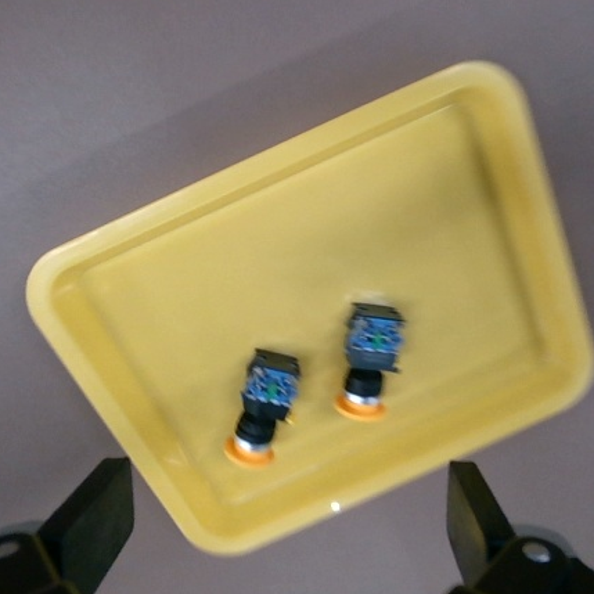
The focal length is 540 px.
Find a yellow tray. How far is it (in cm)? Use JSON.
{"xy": [413, 202], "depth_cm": 37.0}
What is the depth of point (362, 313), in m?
0.37
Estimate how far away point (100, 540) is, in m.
0.13
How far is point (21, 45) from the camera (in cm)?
31.3
